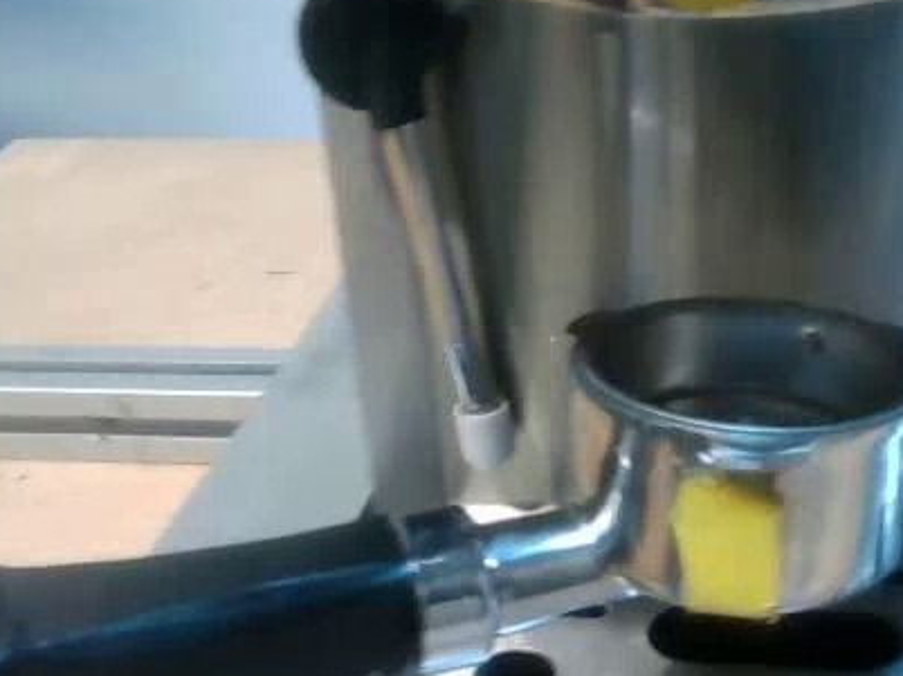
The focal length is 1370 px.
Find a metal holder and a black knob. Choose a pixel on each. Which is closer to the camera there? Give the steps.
Metal holder: at (758, 470), depth ≈ 22.4 cm
Black knob: at (365, 39), depth ≈ 27.0 cm
Compare the depths: 22.4 < 27.0
Closer: metal holder
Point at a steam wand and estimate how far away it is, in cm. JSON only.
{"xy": [439, 270], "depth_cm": 30.7}
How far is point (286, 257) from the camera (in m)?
0.591
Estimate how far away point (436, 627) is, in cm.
23.3
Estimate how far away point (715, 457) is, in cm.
22.4
